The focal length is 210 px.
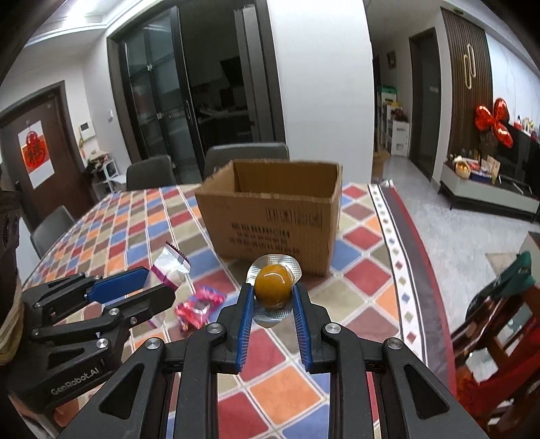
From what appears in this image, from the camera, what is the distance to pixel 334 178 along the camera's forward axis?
1.227 ft

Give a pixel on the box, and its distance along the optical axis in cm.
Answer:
(270, 216), 30.4 cm

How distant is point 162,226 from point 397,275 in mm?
602

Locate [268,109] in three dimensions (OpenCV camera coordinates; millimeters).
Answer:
(-32, -859, 1271)

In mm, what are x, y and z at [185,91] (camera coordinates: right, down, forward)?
(-684, -1105, 1249)

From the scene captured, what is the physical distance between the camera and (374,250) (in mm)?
379

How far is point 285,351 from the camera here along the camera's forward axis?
25.4 cm

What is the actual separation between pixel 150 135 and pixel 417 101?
11.468 feet

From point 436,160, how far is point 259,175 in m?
2.544

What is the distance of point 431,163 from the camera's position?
2.045 meters

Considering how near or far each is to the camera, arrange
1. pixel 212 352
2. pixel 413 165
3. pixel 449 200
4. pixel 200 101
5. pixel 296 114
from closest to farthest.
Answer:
1. pixel 212 352
2. pixel 296 114
3. pixel 449 200
4. pixel 413 165
5. pixel 200 101

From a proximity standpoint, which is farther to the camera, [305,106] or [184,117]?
[184,117]

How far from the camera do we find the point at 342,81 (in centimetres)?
96.0

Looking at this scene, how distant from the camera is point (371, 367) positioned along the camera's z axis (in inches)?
2.41

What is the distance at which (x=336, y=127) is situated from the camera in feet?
3.822

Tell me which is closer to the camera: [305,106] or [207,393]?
[207,393]

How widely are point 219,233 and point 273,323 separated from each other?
0.921ft

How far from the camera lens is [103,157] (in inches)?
61.32

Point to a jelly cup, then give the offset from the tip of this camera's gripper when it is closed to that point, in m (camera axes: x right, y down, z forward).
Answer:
[273,282], offset (-0.001, -0.010, -0.018)
